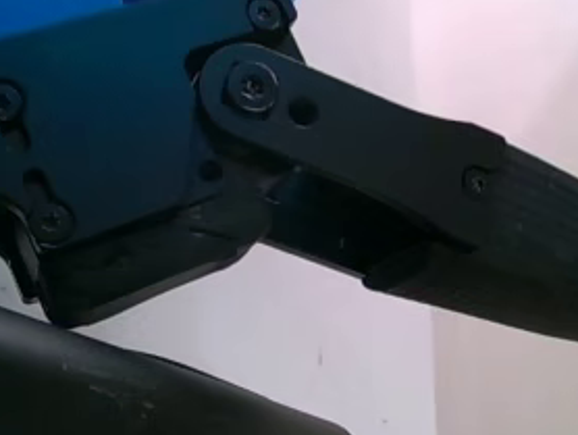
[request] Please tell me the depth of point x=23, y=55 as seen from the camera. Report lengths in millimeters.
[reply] 80
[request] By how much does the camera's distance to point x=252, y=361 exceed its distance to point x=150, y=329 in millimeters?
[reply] 63
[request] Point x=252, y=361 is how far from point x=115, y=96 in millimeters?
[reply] 302
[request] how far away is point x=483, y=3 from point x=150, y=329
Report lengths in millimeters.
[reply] 616
